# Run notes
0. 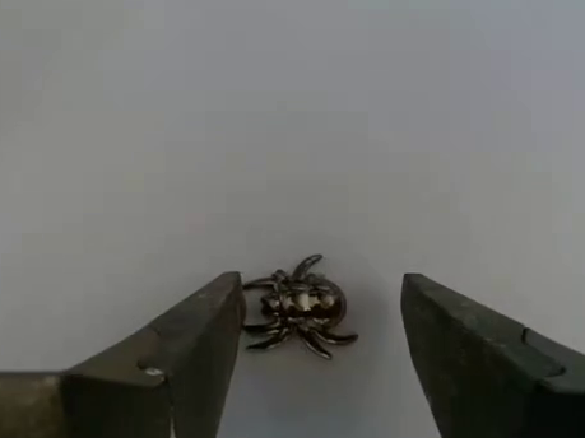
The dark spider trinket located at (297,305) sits 10 centimeters from the camera.
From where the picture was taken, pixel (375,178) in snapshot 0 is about 11 centimeters away.
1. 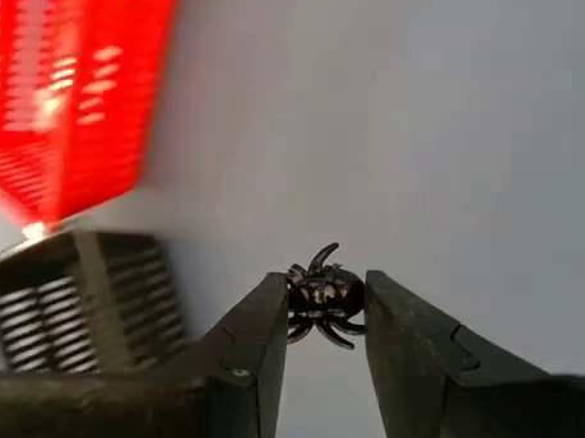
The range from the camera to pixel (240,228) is 20 centimeters.
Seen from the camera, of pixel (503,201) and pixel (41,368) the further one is pixel (41,368).
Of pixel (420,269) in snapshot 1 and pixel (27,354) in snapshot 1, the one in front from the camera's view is pixel (420,269) in snapshot 1.
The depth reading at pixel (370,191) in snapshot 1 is 17 centimeters.
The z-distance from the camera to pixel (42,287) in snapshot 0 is 9 centimeters.
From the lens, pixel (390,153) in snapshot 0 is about 12 centimeters away.
